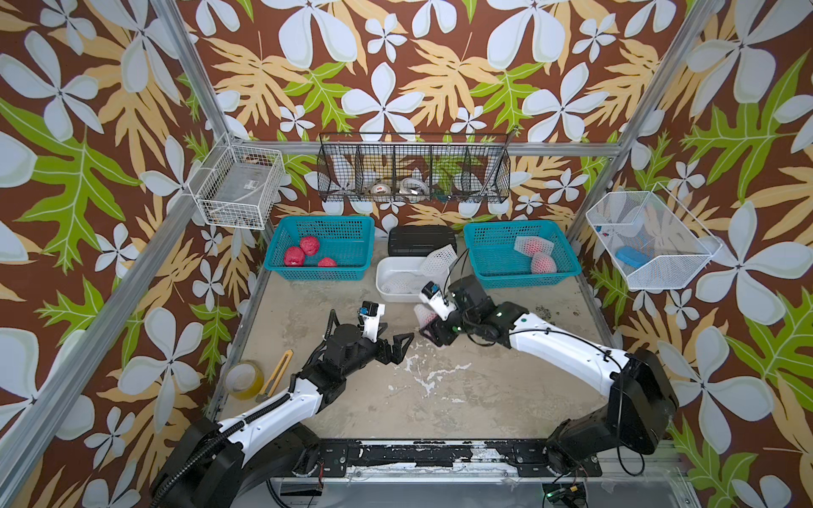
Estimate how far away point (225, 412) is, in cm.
83.8
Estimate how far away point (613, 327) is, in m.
1.014
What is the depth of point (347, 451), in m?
0.767
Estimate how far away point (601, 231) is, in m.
0.908
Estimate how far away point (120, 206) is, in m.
0.588
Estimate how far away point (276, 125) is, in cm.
90.9
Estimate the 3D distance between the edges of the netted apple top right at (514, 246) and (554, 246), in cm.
13.7
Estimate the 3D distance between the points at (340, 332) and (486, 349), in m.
0.501
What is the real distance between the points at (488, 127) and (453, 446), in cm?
88.6
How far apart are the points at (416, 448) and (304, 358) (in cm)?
40.5
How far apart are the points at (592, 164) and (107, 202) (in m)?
1.258
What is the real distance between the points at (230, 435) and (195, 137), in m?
0.753
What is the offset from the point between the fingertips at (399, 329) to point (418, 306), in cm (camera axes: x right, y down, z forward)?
5.1, -5.9, 2.1
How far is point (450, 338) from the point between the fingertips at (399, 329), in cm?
14.4
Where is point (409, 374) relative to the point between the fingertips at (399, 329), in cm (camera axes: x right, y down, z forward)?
2.6, 14.4, 8.2
